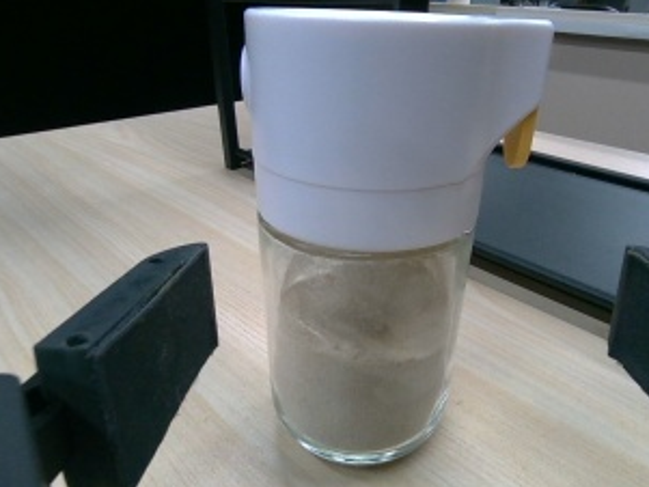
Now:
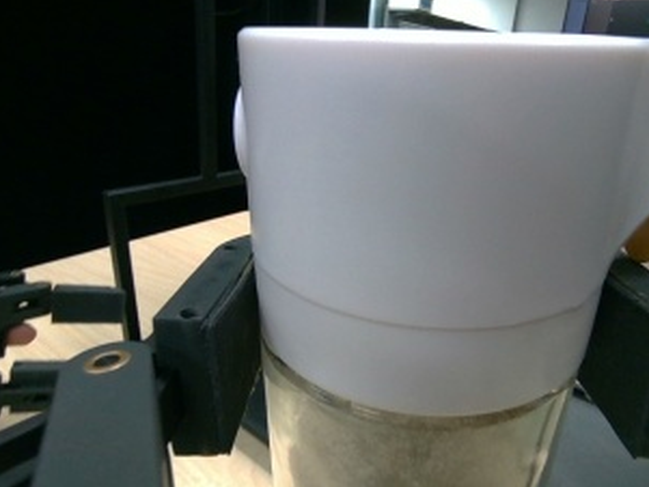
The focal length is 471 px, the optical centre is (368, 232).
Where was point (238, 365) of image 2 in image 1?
on the gripper
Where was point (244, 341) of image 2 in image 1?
on the gripper
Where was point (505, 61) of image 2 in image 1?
moved
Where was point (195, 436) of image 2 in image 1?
on the gripper
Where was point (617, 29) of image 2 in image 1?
out of view
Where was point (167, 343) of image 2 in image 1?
on the gripper
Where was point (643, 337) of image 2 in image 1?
on the gripper
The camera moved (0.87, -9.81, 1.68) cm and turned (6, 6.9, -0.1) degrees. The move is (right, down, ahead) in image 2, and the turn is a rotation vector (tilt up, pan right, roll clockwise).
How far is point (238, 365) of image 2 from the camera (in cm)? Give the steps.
Same point in image 1: it moves with the camera, so can't triangulate
Estimated depth ≈ 7.7 cm
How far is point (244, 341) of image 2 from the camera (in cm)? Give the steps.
Same point in image 1: it moves with the camera, so can't triangulate
Estimated depth ≈ 8.0 cm
